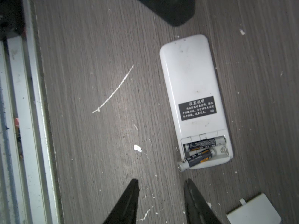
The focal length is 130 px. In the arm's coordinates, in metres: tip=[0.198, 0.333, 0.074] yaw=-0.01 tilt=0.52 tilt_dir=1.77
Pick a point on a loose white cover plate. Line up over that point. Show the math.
Loose white cover plate: pixel (256, 211)
Spot straight below the gripper: (167, 160)
Error right in the image ~ 0.100 m
Error up in the image ~ -0.050 m
Image right, in the arm's axes = (cos(yaw), sin(yaw)) = (cos(-0.01), sin(-0.01)) = (1.000, -0.010)
Image up, in the arm's axes = (-sin(yaw), cos(yaw)) = (0.010, 1.000)
Move = error right * image right + error up * image up = 0.100 * (1.000, -0.010) + (-0.050) * (0.010, 1.000) = (0.100, -0.051) m
Target = tip + move = (0.198, 0.333) + (0.100, -0.051) = (0.298, 0.282) m
Length of the move = sqrt(0.100**2 + (-0.051)**2) = 0.112 m
Lined up before the move (within 0.02 m)? 0.112 >= 0.02, so no
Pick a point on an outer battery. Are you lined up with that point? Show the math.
Outer battery: pixel (198, 156)
Spot straight below the gripper: (167, 160)
Error right in the image ~ 0.034 m
Error up in the image ~ 0.010 m
Image right, in the arm's axes = (cos(yaw), sin(yaw)) = (cos(-0.01), sin(-0.01)) = (1.000, -0.010)
Image up, in the arm's axes = (-sin(yaw), cos(yaw)) = (0.010, 1.000)
Move = error right * image right + error up * image up = 0.034 * (1.000, -0.010) + 0.010 * (0.010, 1.000) = (0.034, 0.010) m
Target = tip + move = (0.198, 0.333) + (0.034, 0.010) = (0.232, 0.343) m
Length of the move = sqrt(0.034**2 + 0.010**2) = 0.035 m
Lined up (within 0.02 m)? 0.035 >= 0.02, so no
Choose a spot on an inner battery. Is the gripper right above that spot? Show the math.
Inner battery: pixel (202, 144)
Spot straight below the gripper: (167, 160)
Error right in the image ~ 0.039 m
Error up in the image ~ 0.021 m
Image right, in the arm's axes = (cos(yaw), sin(yaw)) = (cos(-0.01), sin(-0.01)) = (1.000, -0.010)
Image up, in the arm's axes = (-sin(yaw), cos(yaw)) = (0.010, 1.000)
Move = error right * image right + error up * image up = 0.039 * (1.000, -0.010) + 0.021 * (0.010, 1.000) = (0.039, 0.021) m
Target = tip + move = (0.198, 0.333) + (0.039, 0.021) = (0.237, 0.354) m
Length of the move = sqrt(0.039**2 + 0.021**2) = 0.044 m
Lined up (within 0.02 m)? 0.044 >= 0.02, so no
